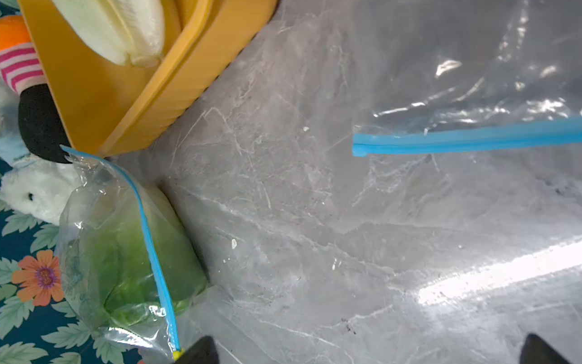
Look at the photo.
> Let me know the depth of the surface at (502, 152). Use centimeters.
It's about 15.0 centimeters away.
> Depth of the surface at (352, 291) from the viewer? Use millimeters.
257 millimeters.
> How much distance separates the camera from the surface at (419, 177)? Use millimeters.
It's about 191 millimeters away.
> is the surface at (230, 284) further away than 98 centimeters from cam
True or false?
False
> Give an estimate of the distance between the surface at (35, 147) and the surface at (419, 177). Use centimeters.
Straight line: 48.1 centimeters.
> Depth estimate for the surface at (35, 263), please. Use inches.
29.6 inches from the camera.
